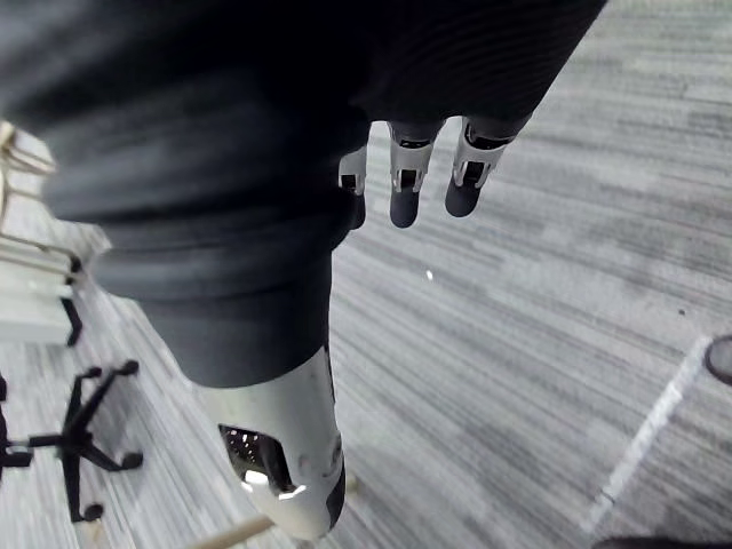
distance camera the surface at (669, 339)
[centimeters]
That's 47.1 centimeters.
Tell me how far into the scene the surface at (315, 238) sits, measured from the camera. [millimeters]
The depth is 54 millimeters.
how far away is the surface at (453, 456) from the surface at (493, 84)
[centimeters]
Best guess: 64.7 centimeters.
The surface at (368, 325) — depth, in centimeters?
The depth is 76.9 centimeters.
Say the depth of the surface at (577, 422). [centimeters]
51.3 centimeters or so.
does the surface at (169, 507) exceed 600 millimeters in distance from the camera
yep
